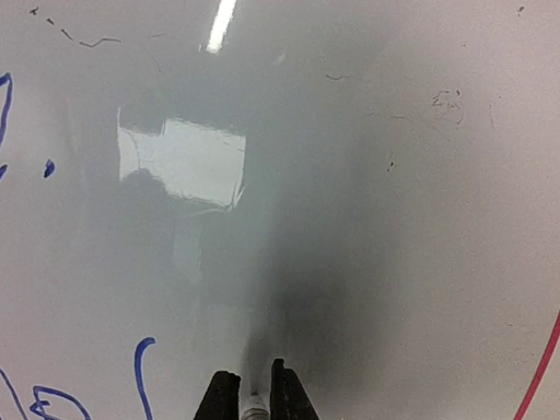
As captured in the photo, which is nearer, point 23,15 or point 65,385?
point 23,15

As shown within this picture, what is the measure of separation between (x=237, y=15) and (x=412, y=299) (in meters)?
0.12

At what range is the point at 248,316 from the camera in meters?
0.14

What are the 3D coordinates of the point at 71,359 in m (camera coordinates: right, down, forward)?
(-0.093, 0.069, 0.144)

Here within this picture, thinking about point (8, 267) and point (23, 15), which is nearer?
point (23, 15)

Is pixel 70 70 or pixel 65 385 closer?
pixel 70 70

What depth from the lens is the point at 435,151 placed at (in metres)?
0.12

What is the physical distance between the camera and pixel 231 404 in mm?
75

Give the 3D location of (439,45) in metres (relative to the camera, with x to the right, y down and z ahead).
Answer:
(0.057, -0.057, 0.117)

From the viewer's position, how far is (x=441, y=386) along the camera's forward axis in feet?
0.49

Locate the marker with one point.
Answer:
[254,413]

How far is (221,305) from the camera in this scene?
0.14 meters

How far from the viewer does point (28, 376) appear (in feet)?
0.48

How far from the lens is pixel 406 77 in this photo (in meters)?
0.12

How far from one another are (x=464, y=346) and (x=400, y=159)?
0.288ft

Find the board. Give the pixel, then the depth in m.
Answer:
(381, 208), 0.130 m

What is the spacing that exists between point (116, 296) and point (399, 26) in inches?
5.73

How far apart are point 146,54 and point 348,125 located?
0.07 metres

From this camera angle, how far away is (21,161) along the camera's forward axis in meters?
0.12
